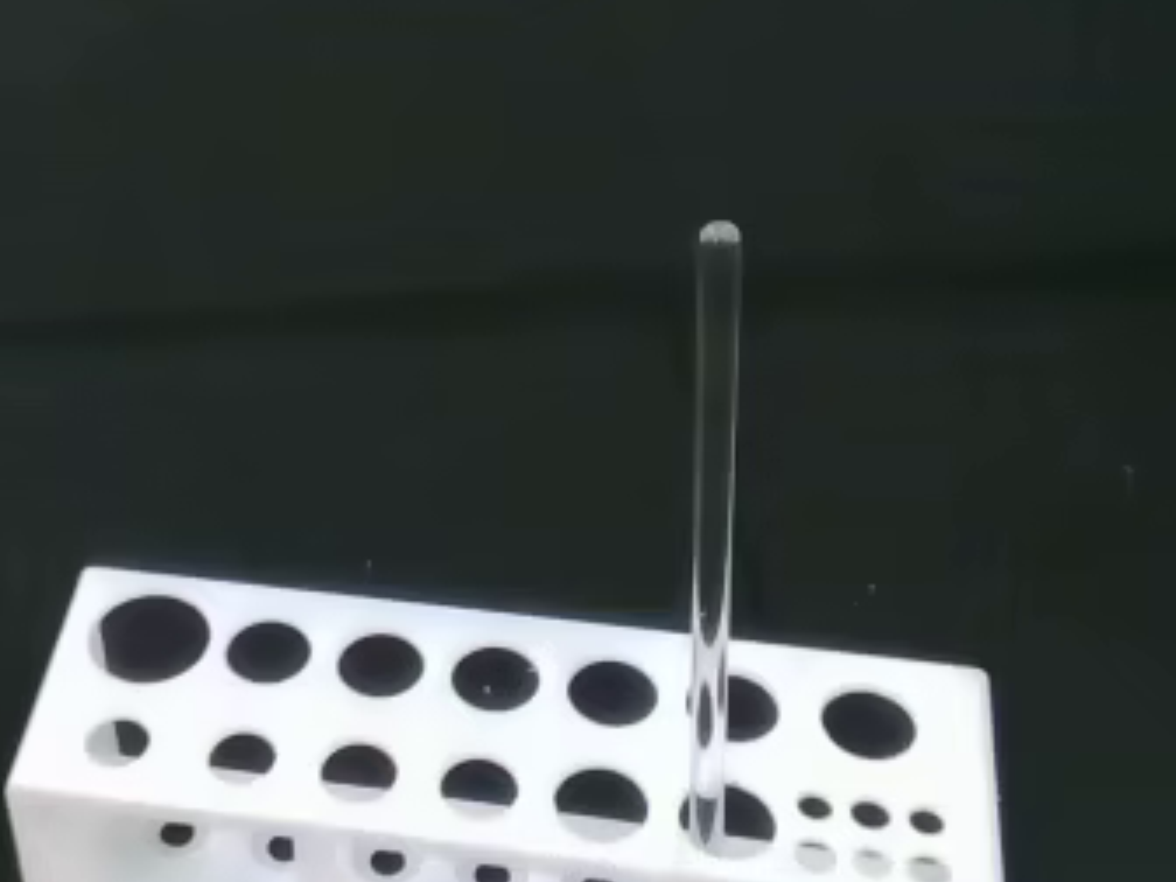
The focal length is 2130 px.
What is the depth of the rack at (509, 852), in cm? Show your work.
True size ≈ 22.6 cm
Opposite edges: (15, 827), (995, 827)
Apparent size = 995 - 15 = 980 px
Depth = focal length · true size / apparent size = 2130 · 22.6 / 980 = 49.1 cm
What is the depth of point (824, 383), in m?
0.72
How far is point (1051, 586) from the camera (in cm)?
65.0
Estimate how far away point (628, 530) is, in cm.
67.5
